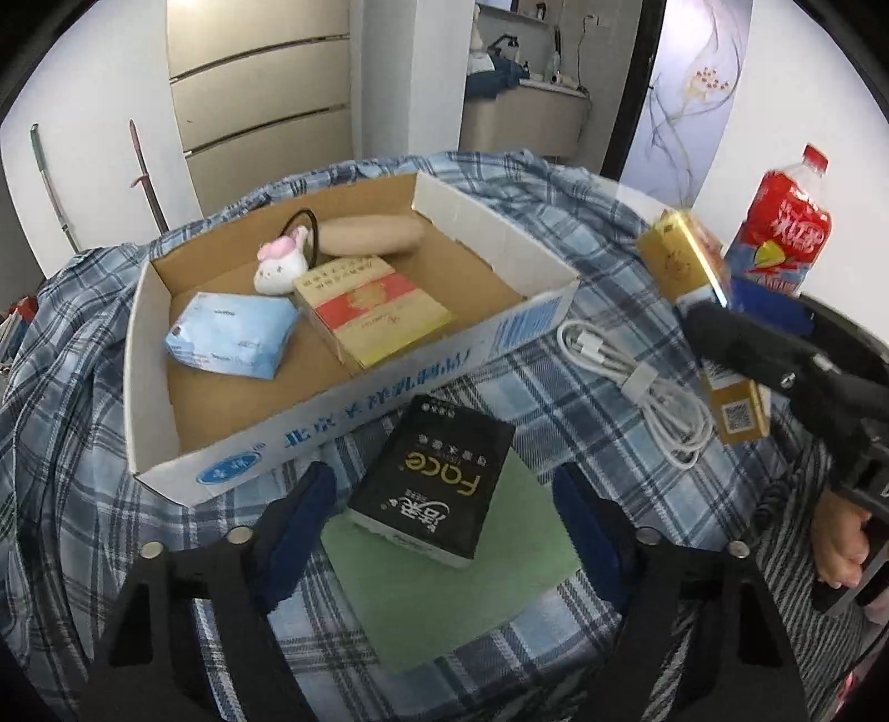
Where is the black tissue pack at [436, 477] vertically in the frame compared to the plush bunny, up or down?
down
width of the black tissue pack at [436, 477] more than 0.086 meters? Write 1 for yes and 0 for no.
0
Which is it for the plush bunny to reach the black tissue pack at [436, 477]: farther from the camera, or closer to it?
closer
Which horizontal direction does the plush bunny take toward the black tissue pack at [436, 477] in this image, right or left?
right
